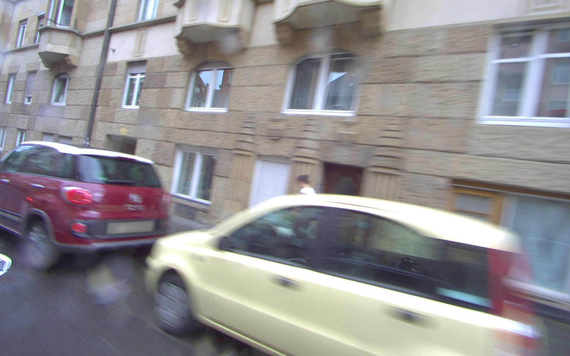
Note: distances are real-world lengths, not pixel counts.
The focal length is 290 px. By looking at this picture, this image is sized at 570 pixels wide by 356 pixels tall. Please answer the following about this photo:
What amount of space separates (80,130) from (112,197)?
1136 cm

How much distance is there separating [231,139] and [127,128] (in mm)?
5237

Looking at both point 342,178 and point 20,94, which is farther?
point 20,94

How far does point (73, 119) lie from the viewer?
13.3 m

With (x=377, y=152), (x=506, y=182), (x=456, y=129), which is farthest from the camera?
(x=377, y=152)

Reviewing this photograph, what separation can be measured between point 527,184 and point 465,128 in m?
1.34

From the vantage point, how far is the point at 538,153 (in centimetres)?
487

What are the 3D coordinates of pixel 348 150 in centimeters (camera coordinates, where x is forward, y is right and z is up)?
(656, 140, 77)

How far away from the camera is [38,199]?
12.6 ft

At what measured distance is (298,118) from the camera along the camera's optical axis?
23.9ft

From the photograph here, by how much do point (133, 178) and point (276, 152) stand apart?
387 cm

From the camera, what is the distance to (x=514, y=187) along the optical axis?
5052 mm

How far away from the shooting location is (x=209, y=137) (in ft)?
28.7

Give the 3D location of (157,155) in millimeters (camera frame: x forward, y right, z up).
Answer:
(9944, -4379, 1009)

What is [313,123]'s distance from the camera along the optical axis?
23.0ft

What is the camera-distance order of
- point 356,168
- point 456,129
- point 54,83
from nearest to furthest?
point 456,129 < point 356,168 < point 54,83

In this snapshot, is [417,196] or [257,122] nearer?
[417,196]

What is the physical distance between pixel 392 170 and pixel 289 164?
263cm

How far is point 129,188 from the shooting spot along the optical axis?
13.8 feet

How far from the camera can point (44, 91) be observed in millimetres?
15157

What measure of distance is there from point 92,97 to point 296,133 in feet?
33.9

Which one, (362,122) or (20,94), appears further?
(20,94)

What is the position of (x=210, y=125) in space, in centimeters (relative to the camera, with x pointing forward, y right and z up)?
(877, -227, 174)
